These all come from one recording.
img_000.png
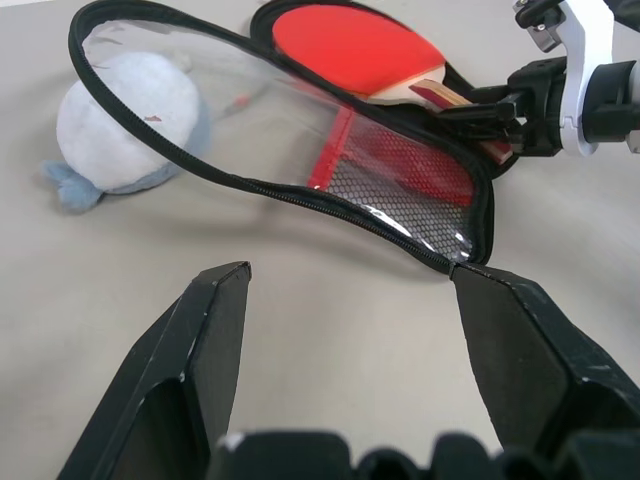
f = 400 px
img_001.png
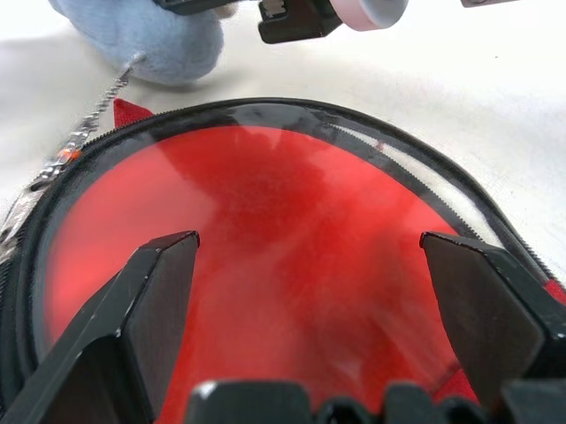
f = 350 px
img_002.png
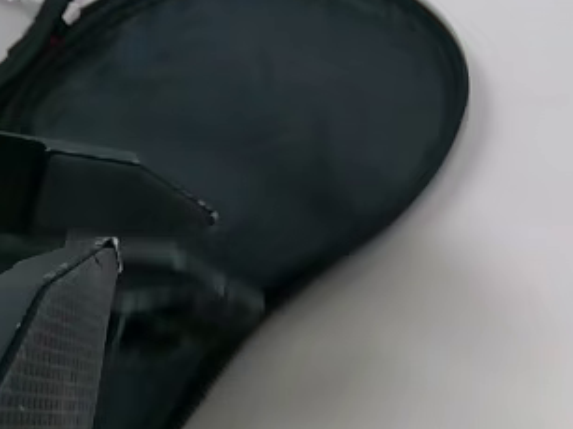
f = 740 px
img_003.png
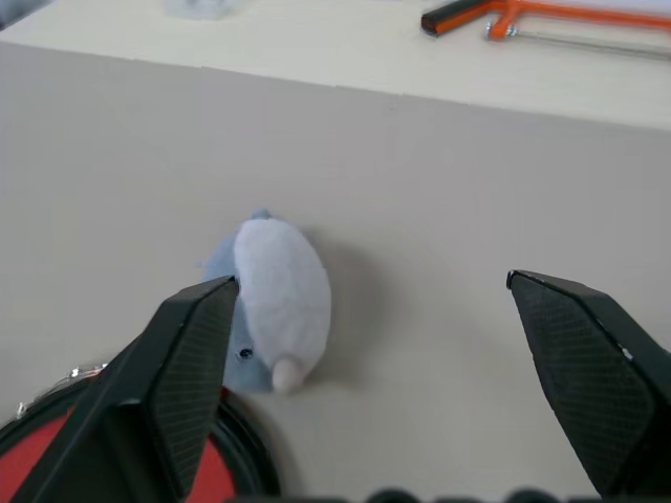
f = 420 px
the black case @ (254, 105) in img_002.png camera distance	28.3 cm
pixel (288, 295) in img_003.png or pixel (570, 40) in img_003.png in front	pixel (288, 295) in img_003.png
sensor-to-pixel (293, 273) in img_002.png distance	23.8 cm
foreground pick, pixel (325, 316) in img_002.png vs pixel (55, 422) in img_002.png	pixel (55, 422) in img_002.png
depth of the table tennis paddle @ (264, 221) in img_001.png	12.9 cm
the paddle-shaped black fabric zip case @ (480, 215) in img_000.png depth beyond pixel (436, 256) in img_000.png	3.2 cm
